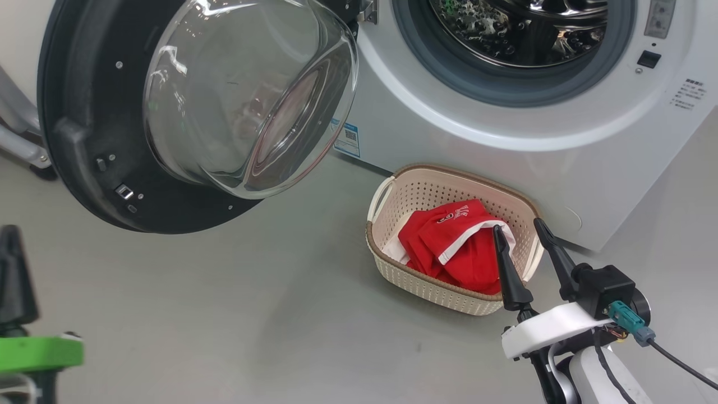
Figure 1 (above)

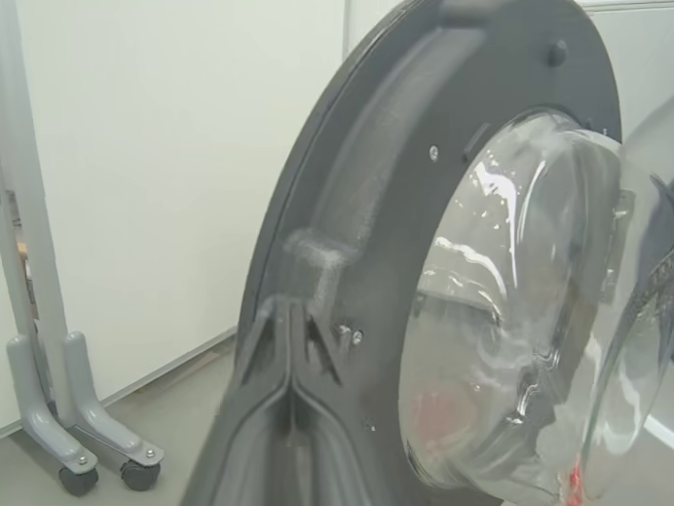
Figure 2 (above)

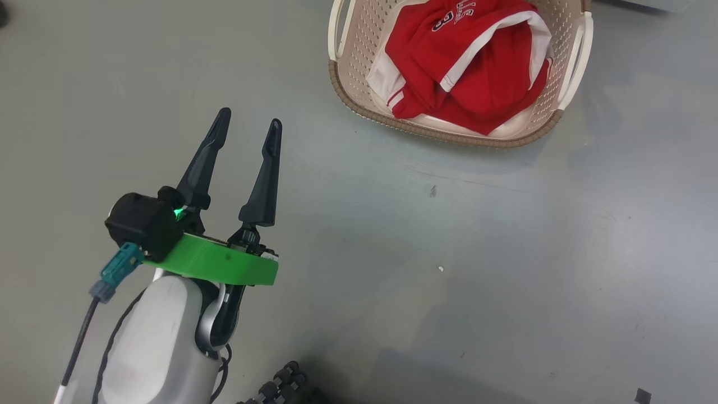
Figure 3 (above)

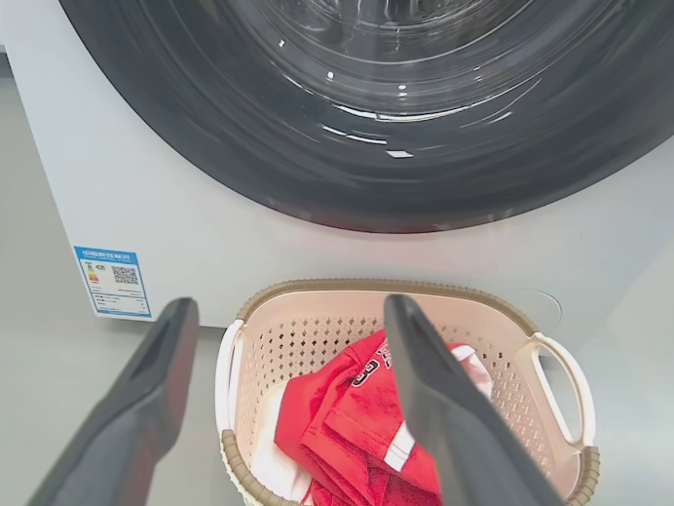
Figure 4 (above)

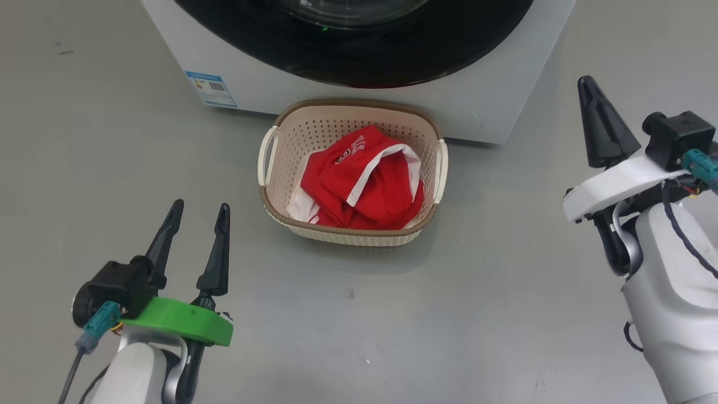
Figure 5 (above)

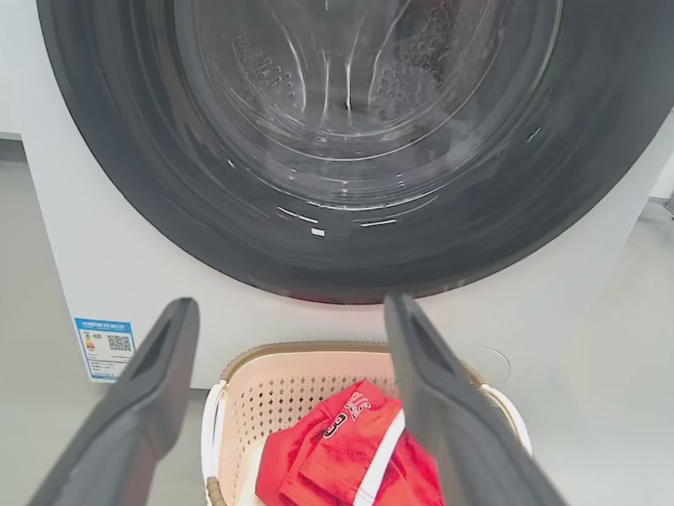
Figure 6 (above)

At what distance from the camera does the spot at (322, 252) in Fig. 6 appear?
The depth is 41.4 centimeters.
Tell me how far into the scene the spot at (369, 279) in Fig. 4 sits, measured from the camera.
Maybe 42.9 centimeters.
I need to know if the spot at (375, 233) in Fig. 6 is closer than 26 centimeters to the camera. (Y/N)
N
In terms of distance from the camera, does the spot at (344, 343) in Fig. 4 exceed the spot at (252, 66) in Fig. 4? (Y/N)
Y
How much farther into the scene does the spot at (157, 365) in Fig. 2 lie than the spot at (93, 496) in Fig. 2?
About 23.3 centimeters.
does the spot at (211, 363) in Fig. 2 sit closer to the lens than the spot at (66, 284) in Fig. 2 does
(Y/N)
N
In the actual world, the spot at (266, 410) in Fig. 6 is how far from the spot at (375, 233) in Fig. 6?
That's roughly 21.1 centimeters.
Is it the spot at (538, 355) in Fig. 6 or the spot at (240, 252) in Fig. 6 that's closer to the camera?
I'd say the spot at (240, 252) in Fig. 6.
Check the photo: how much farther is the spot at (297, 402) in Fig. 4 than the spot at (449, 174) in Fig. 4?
Around 6.3 centimeters deeper.
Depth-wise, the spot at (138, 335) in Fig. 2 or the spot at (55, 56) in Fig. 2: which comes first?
Going with the spot at (55, 56) in Fig. 2.
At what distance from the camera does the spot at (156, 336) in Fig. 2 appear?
Estimated at 87.4 centimeters.
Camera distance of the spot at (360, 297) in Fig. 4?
Close to 42.3 centimeters.
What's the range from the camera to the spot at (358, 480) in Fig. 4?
37.3 centimeters, roughly.
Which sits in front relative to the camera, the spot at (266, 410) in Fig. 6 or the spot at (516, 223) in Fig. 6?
the spot at (516, 223) in Fig. 6
